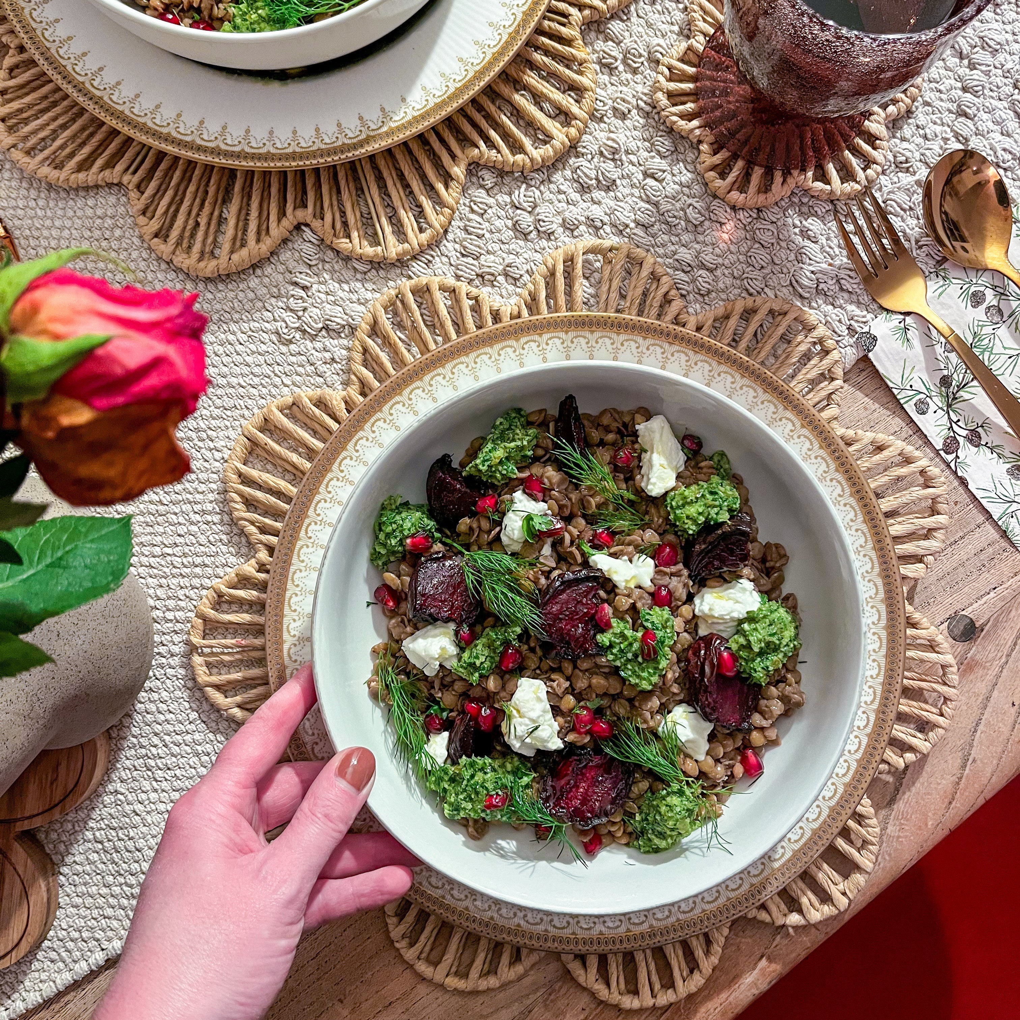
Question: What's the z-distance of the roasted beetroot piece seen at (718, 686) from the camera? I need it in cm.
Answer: 56.1 centimetres

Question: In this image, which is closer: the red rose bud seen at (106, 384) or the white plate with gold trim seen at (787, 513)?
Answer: The red rose bud

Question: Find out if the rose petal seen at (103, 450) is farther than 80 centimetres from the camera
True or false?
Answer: False

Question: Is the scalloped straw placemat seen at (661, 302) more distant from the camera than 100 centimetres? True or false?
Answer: False

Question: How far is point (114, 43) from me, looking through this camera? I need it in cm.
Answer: 58.6 centimetres

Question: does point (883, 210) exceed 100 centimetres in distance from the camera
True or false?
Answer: False

